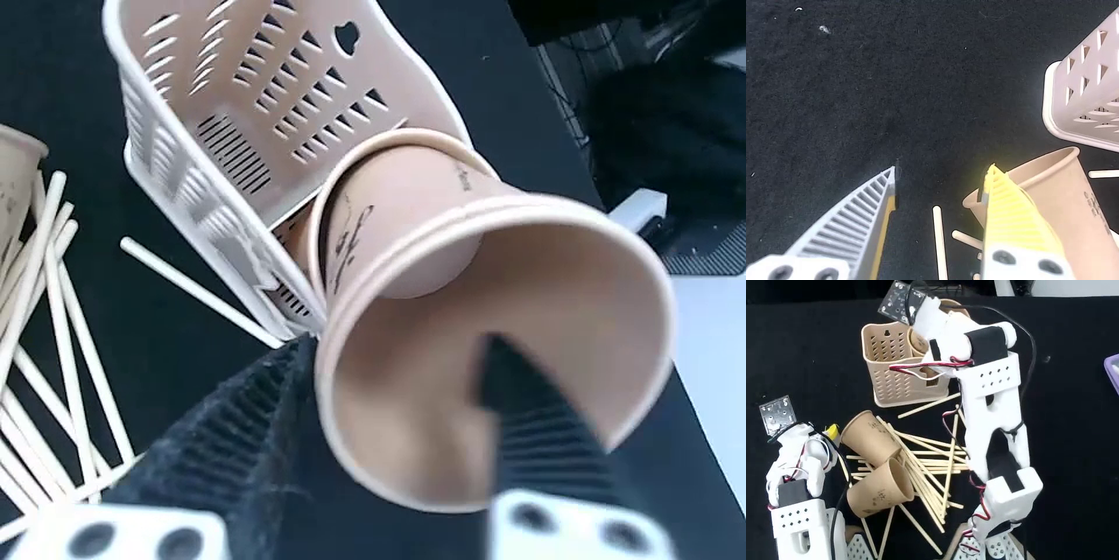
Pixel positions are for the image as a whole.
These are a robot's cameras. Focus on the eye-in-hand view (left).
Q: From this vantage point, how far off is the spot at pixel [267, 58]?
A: 24.1 centimetres
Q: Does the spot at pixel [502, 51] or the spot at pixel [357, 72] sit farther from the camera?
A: the spot at pixel [502, 51]
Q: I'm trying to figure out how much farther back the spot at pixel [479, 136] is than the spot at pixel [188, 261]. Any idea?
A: 6.7 centimetres
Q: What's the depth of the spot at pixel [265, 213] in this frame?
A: 29.9 centimetres
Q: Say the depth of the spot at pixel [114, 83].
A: 27.1 centimetres
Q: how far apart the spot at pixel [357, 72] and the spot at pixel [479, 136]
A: 16.3 centimetres
